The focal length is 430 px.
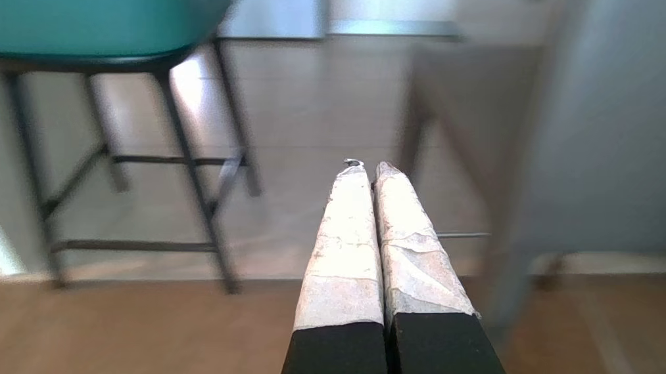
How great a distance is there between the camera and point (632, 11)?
0.25m

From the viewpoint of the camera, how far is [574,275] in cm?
106.2

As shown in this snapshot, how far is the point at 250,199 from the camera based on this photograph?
1287 millimetres

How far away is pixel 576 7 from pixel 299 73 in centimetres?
188.7

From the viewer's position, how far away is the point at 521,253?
362 millimetres

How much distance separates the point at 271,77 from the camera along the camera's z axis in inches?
79.72

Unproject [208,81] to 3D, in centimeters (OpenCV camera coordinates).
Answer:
(-56.9, -48.6, 197.0)

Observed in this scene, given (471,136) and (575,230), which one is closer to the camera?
(575,230)

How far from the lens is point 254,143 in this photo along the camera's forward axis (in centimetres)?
154.9

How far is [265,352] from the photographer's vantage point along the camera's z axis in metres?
0.88

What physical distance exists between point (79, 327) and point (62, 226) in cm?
36.8

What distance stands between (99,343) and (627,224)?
0.96 meters

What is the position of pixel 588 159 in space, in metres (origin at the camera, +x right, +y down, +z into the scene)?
(0.183, -0.020, 0.305)

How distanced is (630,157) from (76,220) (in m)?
1.28

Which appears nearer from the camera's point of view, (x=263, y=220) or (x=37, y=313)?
(x=37, y=313)

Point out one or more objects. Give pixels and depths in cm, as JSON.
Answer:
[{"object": "teal stool", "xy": [69, 5], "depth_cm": 59.8}]

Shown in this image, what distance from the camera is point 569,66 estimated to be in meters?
0.27

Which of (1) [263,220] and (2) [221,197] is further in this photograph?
(1) [263,220]
